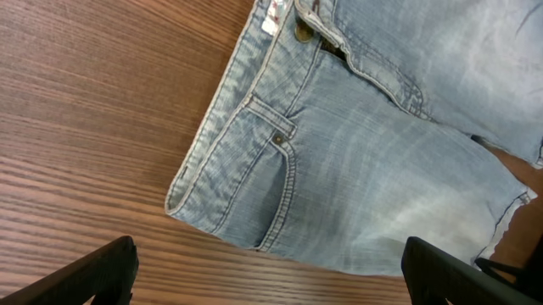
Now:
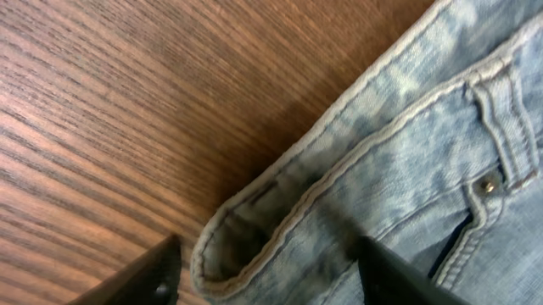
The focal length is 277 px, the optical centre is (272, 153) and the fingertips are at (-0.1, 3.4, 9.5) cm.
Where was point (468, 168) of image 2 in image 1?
[264, 135]
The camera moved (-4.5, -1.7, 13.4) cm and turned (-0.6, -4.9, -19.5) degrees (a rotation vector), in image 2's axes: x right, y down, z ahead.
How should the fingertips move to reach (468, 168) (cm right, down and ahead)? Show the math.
In image 1: (264, 135)
Lens distortion: small
With the camera's turn undone = (264, 135) rotated by (0.6, 4.9, 19.5) degrees = (294, 134)
Disparity in x = 294 - 468 = -174 px
Pixels from centre = 294 - 272 = 22 px
Depth = (focal length * move right - pixels from centre * move ahead) / disparity = (277 * (-4.5) - 22 * 13.4) / (-174) = (-1246.5 - 294.8) / (-174) = -1541.3 / (-174) = 8.9 cm
Right of the camera = (x - centre x) * depth / focal length = (468 - 272) * 8.9 / 277 = 6.3 cm
Down from the camera = (y - centre y) * depth / focal length = (168 - 153) * 8.9 / 277 = 0.5 cm
Offset = (right, down, depth) - fingertips = (6.3, 0.5, 8.9) - (-0.1, 3.4, 9.5) = (6.4, -2.9, -0.6) cm
Between the fingers? no
